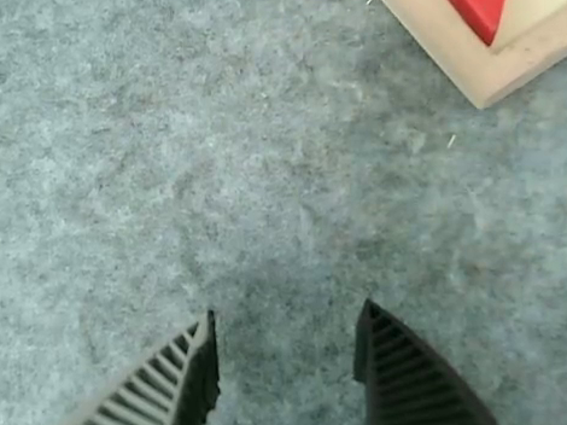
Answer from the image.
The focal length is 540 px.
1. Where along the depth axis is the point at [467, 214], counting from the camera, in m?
About 0.133 m
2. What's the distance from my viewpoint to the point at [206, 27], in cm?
About 16.1 cm
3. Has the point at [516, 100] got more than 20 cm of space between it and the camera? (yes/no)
No
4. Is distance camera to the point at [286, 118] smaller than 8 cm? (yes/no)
No
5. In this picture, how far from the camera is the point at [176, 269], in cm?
About 14.1 cm
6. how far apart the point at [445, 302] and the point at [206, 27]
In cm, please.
About 10.1 cm
